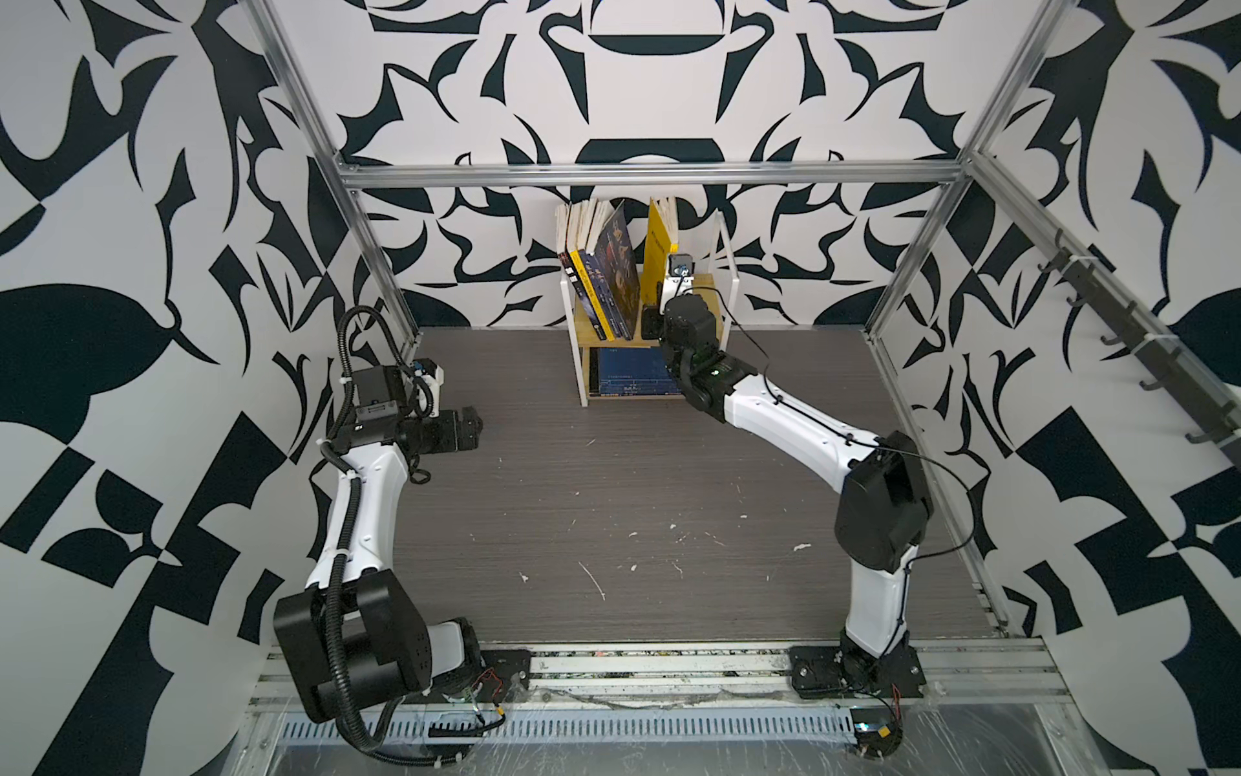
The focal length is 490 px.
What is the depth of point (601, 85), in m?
0.848
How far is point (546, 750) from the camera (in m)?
0.695
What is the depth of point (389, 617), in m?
0.411
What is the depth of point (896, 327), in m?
1.216
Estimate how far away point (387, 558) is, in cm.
47.1
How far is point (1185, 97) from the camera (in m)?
0.595
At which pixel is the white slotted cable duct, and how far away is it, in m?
(500, 725), 0.712 m
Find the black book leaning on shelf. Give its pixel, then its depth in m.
(577, 282), 0.825 m
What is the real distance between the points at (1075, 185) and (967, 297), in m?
0.263
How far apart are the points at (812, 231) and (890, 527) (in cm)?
77.0
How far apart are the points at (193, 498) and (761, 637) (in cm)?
84.1
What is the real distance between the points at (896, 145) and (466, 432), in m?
0.954
